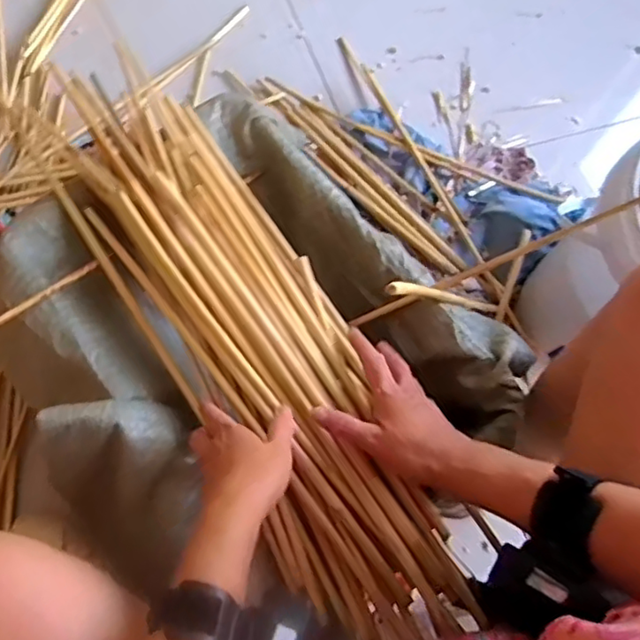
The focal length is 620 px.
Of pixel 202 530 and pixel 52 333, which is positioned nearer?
pixel 202 530

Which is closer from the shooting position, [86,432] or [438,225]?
[86,432]

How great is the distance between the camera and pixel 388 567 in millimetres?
530

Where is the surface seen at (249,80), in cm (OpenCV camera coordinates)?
(-13.6, -44.4, 113.3)

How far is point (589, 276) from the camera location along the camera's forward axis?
0.76m

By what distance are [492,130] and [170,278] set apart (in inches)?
30.11

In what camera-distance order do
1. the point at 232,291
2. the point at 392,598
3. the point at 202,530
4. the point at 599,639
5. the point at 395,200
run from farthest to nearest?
the point at 395,200 → the point at 232,291 → the point at 392,598 → the point at 202,530 → the point at 599,639

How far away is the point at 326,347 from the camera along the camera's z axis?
59.7 cm

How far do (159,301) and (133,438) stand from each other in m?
0.14

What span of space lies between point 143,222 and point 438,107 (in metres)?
0.72

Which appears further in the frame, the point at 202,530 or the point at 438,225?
the point at 438,225

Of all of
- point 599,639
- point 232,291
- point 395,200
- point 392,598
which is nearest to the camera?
point 599,639

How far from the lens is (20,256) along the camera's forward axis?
3.002 ft

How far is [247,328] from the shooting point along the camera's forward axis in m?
0.58

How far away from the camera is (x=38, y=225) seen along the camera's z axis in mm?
931

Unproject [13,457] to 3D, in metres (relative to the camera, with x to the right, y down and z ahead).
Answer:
(-0.441, 0.198, 0.829)

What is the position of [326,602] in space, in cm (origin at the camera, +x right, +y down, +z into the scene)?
(0.2, 24.6, 54.4)

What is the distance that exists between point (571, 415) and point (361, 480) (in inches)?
8.09

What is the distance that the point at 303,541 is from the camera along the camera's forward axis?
1.826ft

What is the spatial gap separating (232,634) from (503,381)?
1.245 feet

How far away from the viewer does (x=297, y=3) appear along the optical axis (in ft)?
3.98

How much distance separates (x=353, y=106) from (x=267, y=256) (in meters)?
0.60

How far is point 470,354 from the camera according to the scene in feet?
2.13
